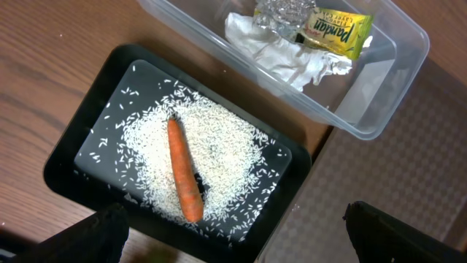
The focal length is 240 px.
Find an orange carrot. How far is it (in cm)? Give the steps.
Pixel: (190, 199)
Edge pixels: (169, 120), (196, 221)
Apparent size = √((196 − 169)² + (221 − 120)²) = 105 px
Physical size ≈ 13.2 cm
Depth = focal length × physical size / apparent size = 240 × 13.2 / 105 = 30.2 cm
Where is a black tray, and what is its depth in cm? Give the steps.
Pixel: (82, 180)
Edge pixels: (79, 108), (276, 224)
Apparent size = √((276 − 79)² + (224 − 108)²) = 229 px
Physical size ≈ 28.2 cm
Depth = focal length × physical size / apparent size = 240 × 28.2 / 229 = 29.6 cm
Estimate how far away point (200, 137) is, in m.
0.312
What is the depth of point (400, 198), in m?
0.374
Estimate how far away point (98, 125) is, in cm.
29.2
